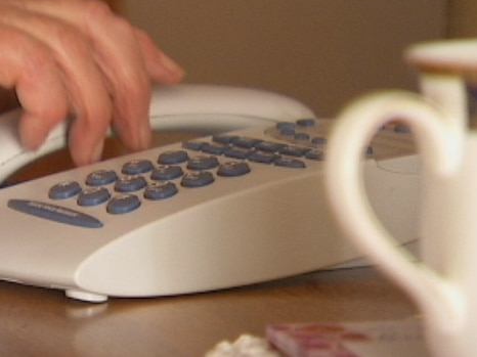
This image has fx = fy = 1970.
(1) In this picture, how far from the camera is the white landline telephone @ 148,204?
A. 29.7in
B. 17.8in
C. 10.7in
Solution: A.
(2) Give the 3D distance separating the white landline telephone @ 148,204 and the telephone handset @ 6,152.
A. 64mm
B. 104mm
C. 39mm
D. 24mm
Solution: B.
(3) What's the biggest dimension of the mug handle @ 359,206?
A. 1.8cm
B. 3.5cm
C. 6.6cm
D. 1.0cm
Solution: C.
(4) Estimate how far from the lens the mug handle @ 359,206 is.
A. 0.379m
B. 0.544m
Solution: B.
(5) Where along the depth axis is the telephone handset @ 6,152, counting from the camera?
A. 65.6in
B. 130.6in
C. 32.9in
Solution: C.
